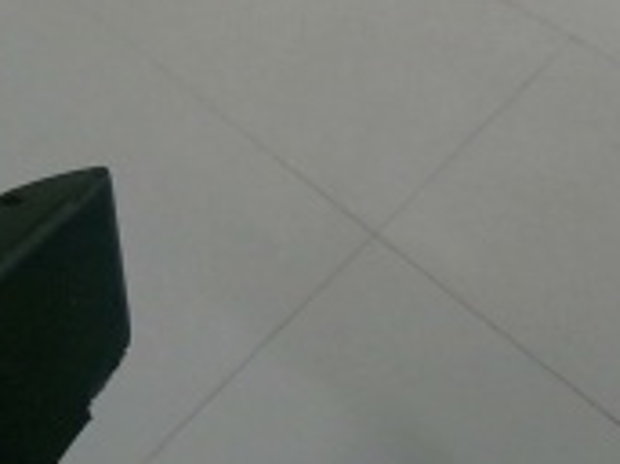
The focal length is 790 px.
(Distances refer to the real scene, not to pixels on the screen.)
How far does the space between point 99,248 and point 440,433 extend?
4.82 inches

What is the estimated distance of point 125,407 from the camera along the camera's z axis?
0.209 m

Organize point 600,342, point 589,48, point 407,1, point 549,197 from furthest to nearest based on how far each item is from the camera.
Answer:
point 407,1 → point 589,48 → point 549,197 → point 600,342

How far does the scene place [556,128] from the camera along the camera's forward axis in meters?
0.224

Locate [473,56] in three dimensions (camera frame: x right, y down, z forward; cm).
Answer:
(5.2, -5.6, 24.3)

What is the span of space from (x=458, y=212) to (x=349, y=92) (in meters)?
0.055

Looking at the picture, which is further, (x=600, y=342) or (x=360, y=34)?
(x=360, y=34)

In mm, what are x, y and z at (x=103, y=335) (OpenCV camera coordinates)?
(-22, 11, 91)

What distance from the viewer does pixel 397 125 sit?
9.26 inches

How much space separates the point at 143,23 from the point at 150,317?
109 millimetres

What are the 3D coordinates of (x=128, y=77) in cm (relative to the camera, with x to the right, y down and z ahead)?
(-5.7, -5.0, 26.3)

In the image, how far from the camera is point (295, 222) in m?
0.226

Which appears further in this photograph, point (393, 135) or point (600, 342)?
point (393, 135)

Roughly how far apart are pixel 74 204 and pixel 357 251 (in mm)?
137

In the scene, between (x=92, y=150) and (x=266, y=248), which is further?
(x=92, y=150)

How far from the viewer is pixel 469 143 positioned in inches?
8.96

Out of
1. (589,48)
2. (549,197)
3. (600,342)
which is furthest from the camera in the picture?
(589,48)

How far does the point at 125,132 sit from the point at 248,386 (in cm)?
9.3

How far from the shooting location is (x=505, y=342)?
197mm

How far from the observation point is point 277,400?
0.202m

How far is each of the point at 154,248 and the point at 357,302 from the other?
2.38 inches

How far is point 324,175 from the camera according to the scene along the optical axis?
231 millimetres

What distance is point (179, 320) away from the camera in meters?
0.218
